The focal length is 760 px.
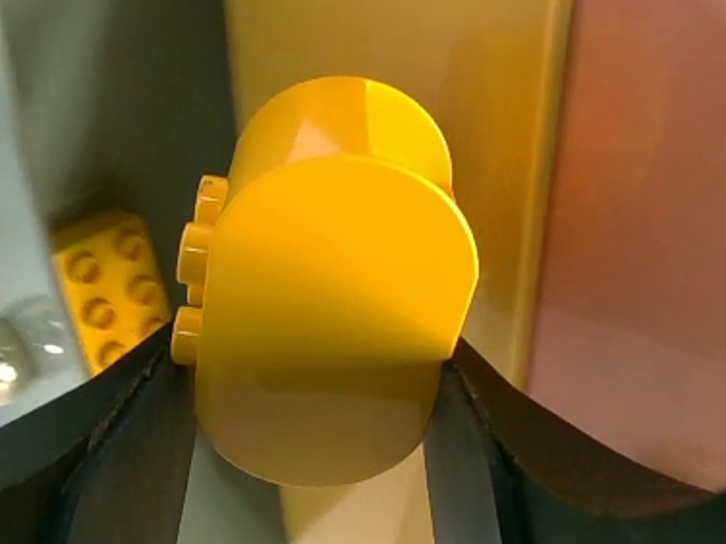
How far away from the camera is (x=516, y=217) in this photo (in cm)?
14.3

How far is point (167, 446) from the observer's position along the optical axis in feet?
0.39

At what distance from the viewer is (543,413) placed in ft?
0.32

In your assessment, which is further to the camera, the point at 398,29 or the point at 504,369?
the point at 504,369

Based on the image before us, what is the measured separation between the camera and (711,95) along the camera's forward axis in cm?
11.5

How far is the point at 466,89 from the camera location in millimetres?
135

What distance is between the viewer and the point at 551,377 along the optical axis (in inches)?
6.15

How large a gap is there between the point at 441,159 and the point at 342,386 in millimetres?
40

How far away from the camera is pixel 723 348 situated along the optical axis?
0.13 meters

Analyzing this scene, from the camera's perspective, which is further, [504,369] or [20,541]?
[504,369]

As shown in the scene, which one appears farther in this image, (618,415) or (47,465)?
(618,415)

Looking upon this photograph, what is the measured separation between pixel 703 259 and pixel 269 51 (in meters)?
0.10

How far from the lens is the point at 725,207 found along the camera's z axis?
0.12m

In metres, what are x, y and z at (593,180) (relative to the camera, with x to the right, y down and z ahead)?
(0.040, -0.016, 0.132)

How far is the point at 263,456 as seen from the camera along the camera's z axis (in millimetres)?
132

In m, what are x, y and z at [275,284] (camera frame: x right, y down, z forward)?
(-0.013, 0.002, 0.112)

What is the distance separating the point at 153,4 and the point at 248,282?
8.6 cm

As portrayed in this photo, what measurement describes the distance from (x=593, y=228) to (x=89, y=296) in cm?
15.2

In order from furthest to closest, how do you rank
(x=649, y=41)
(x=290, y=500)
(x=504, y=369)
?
(x=290, y=500) > (x=504, y=369) > (x=649, y=41)

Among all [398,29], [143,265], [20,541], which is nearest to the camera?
[20,541]

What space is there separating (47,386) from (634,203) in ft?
0.50

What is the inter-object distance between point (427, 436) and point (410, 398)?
0.59 inches

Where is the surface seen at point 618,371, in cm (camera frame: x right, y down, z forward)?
(4.9, 1.9, 14.6)
